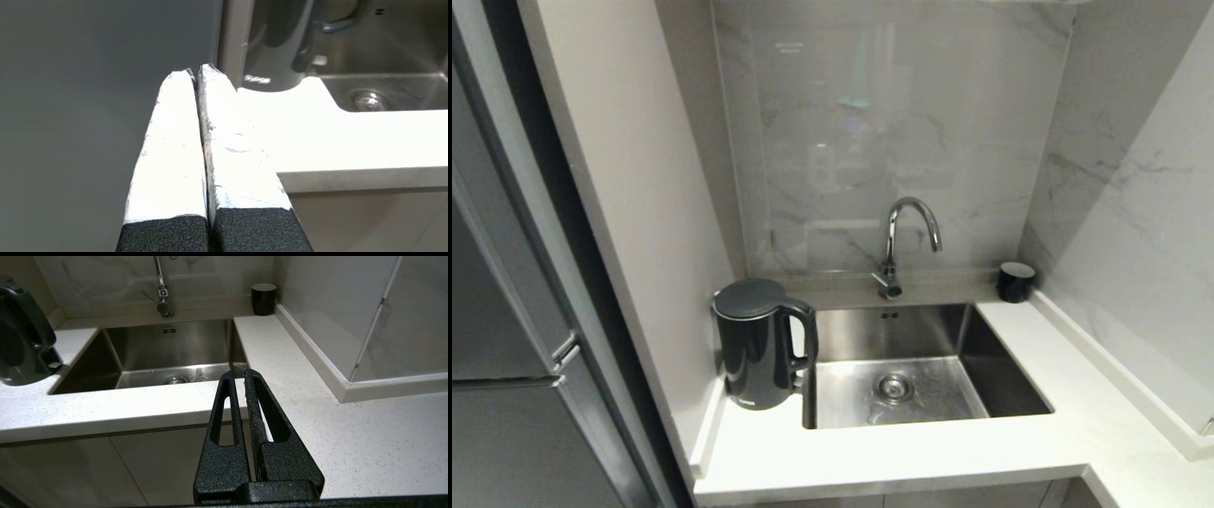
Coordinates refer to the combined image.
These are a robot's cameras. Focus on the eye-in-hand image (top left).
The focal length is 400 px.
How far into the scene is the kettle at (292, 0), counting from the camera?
Roughly 0.475 m.
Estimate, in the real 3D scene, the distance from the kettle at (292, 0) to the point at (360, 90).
About 0.562 m.
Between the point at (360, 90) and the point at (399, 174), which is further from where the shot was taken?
It would be the point at (360, 90).
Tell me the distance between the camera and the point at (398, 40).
Looks like 0.975 m.
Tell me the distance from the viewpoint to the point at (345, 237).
0.603 m or so.
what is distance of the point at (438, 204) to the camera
Approximately 0.590 m.
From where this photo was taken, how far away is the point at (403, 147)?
Looks like 0.531 m.
